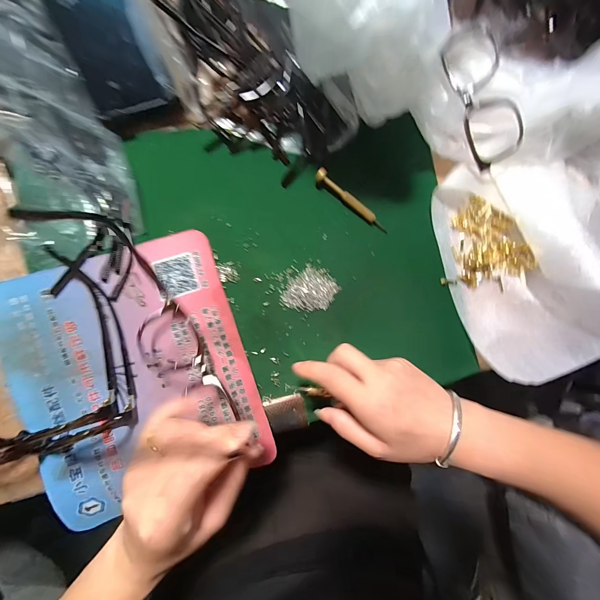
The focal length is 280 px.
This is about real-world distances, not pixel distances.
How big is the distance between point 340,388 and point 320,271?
12.6 centimetres

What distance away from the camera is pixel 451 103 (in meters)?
0.29

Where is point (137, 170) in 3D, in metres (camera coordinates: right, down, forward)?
(-0.157, -0.125, 0.273)

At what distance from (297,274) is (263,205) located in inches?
3.16

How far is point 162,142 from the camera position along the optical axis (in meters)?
0.28

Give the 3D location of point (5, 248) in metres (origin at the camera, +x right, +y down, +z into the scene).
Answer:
(-0.269, -0.047, 0.258)

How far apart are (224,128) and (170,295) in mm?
175

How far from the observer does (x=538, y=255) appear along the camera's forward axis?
0.939 feet

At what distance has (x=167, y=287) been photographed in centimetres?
26.9

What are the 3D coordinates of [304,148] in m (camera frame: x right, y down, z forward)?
(0.005, -0.157, 0.292)

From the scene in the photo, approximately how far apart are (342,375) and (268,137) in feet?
0.81

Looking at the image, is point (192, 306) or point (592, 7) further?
point (592, 7)

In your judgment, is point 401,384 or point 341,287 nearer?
point 401,384

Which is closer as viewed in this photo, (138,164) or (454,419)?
(454,419)

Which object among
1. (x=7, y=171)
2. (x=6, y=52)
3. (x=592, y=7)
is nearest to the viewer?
(x=6, y=52)

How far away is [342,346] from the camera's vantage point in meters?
0.24

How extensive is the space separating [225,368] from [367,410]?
0.14m

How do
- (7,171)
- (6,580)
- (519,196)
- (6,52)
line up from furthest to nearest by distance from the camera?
(6,580)
(519,196)
(7,171)
(6,52)

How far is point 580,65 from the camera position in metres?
0.26

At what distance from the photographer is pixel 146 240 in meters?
0.28

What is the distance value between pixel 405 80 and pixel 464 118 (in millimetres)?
112

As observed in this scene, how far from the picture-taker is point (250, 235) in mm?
289

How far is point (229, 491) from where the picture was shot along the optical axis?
0.19 metres
